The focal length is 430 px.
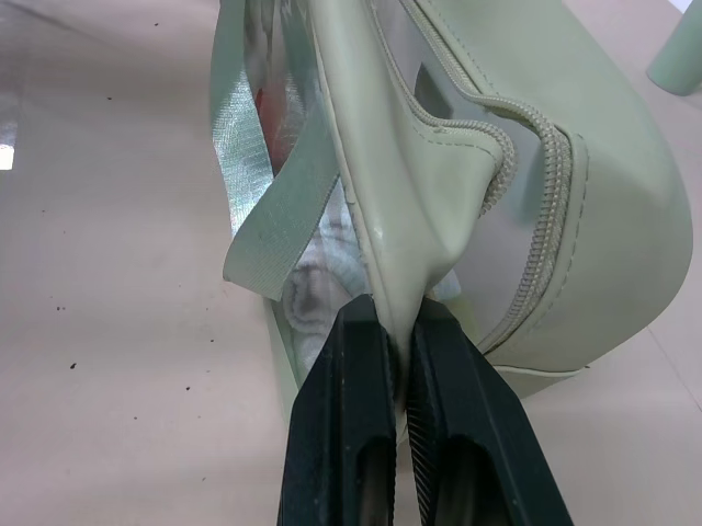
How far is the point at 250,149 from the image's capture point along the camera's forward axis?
0.593 ft

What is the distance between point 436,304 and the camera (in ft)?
0.270

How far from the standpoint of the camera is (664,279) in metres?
0.099

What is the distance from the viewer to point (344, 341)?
0.234 feet

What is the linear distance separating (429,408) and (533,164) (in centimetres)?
5.3

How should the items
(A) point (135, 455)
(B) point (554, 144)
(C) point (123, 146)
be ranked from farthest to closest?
(C) point (123, 146)
(A) point (135, 455)
(B) point (554, 144)

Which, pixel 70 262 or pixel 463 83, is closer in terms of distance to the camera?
pixel 463 83

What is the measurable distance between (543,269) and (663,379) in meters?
0.213

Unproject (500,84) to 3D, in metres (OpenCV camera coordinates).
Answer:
(0.036, -0.041, 0.098)

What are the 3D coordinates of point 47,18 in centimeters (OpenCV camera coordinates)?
(-21.1, -17.4, 30.4)

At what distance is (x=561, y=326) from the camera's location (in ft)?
0.337

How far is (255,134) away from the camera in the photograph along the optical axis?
180 mm

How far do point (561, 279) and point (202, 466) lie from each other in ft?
0.495

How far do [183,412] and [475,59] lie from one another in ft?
0.550

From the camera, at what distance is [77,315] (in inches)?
7.60

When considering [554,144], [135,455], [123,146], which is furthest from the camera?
[123,146]

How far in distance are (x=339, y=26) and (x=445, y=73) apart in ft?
0.094

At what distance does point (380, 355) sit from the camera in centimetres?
6.9

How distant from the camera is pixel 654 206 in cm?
9.0

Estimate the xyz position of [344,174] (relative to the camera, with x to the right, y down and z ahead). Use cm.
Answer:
(0.0, -1.7, 8.5)

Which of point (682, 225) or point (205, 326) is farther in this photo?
point (205, 326)

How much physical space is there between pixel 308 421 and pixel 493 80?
0.277 feet

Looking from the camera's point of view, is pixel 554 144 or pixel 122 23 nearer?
pixel 554 144
